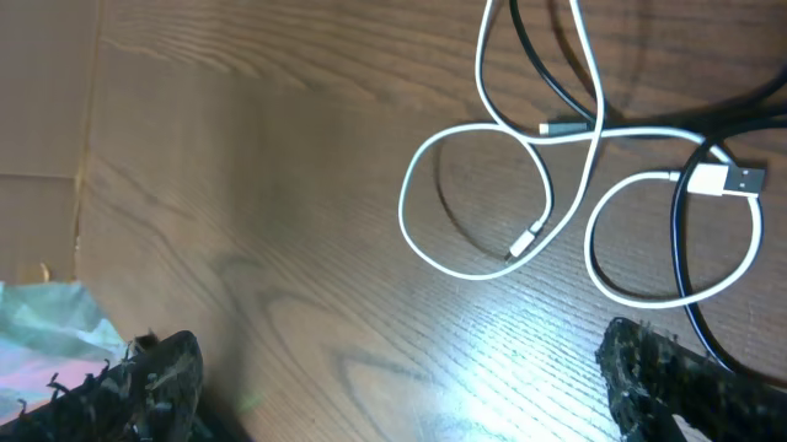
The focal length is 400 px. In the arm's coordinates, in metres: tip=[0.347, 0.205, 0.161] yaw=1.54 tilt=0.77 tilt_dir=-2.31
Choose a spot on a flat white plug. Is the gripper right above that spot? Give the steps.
Flat white plug: pixel (726, 181)
Spot straight below the gripper: (564, 291)
Offset right in the picture ≈ 0.073 m
Offset up in the picture ≈ 0.057 m
Picture right, in the arm's axes = (cos(yaw), sin(yaw)) = (cos(1.54), sin(1.54)) = (0.031, 1.000)
Picture up, in the arm's axes = (-sin(yaw), cos(yaw)) = (-1.000, 0.031)
Move = offset right × picture right + offset up × picture up = 0.073 × (0.031, 1.000) + 0.057 × (-1.000, 0.031) = (-0.055, 0.075) m
Goal = tip + move = (0.347, 0.205) + (-0.055, 0.075) = (0.292, 0.280) m
Distance to move = √((-0.055)² + 0.075²) = 0.093 m
Lined up (within 0.02 m)? 0.093 ≥ 0.02, so no
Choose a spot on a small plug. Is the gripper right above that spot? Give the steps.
Small plug: pixel (526, 241)
Spot straight below the gripper: (564, 291)
Offset right in the picture ≈ -0.019 m
Offset up in the picture ≈ 0.029 m
Picture right, in the arm's axes = (cos(yaw), sin(yaw)) = (cos(1.54), sin(1.54)) = (0.031, 1.000)
Picture up, in the arm's axes = (-sin(yaw), cos(yaw)) = (-1.000, 0.031)
Move = offset right × picture right + offset up × picture up = -0.019 × (0.031, 1.000) + 0.029 × (-1.000, 0.031) = (-0.030, -0.018) m
Goal = tip + move = (0.347, 0.205) + (-0.030, -0.018) = (0.317, 0.187) m
Distance to move = √((-0.030)² + (-0.018)²) = 0.035 m
Lined up (within 0.02 m)? 0.035 ≥ 0.02, so no
